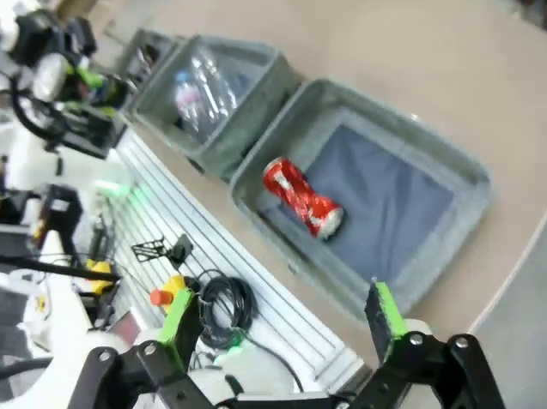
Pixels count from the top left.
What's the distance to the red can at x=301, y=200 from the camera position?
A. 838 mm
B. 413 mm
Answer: B
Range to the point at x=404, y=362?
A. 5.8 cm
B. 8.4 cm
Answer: B
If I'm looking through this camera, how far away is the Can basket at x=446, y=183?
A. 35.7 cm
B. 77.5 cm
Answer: A
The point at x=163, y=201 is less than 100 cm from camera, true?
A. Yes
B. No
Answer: A
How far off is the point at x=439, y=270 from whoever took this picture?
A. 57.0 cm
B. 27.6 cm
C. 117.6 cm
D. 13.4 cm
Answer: B
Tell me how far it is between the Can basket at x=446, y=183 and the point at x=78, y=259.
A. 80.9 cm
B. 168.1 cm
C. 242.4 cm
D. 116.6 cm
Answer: D
